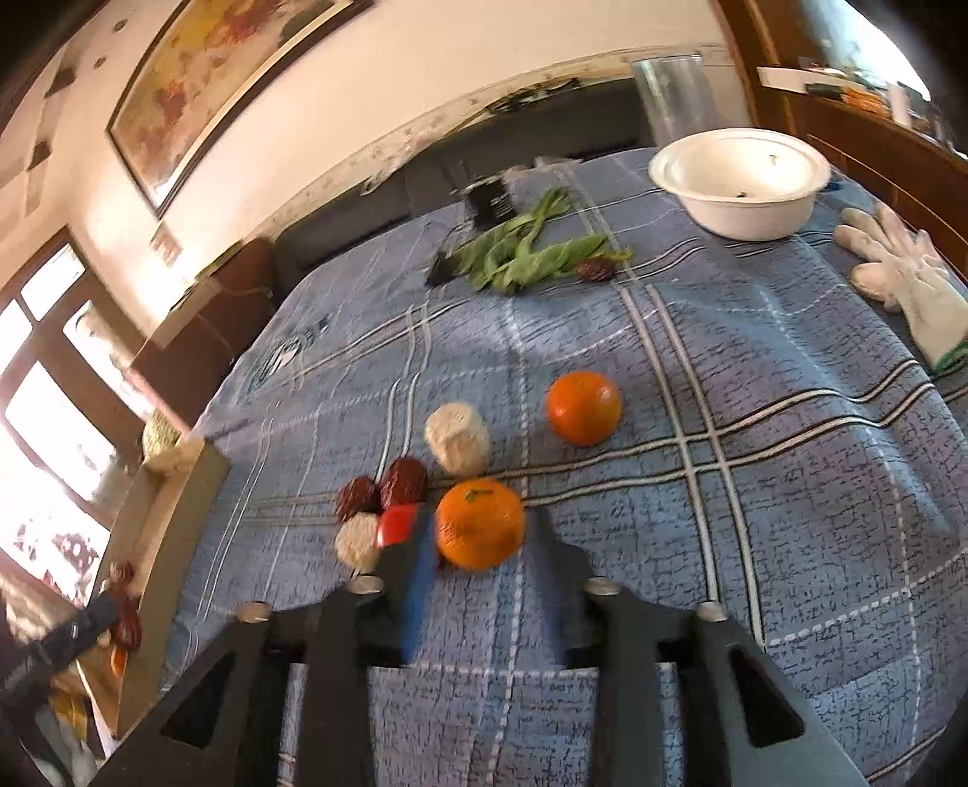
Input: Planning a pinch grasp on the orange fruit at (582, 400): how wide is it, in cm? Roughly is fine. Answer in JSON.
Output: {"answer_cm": 3}
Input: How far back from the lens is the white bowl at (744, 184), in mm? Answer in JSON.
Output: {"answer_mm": 207}
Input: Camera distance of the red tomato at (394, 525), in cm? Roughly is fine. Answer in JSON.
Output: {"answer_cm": 15}
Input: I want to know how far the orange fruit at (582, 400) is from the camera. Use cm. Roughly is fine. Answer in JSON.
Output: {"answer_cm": 15}
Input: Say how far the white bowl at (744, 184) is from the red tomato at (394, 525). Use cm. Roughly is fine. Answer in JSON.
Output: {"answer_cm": 36}
